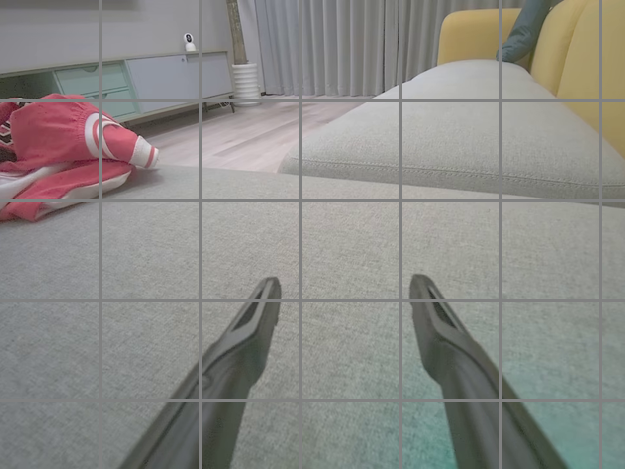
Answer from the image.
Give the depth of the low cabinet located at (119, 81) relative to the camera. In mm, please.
Approx. 2150 mm.

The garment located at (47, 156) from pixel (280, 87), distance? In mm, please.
Approx. 4059 mm.

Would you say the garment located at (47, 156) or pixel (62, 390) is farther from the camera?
The garment located at (47, 156).

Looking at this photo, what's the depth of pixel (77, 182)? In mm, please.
Approx. 305 mm.

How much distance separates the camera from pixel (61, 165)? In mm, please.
Approx. 315 mm.

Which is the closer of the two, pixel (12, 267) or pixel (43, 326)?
Pixel (43, 326).

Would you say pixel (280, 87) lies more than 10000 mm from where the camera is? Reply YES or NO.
NO.

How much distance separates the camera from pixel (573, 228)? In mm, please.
Approx. 194 mm.

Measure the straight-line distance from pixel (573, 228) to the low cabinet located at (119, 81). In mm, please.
Approx. 2569 mm.

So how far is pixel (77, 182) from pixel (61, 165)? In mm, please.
Approx. 28 mm.

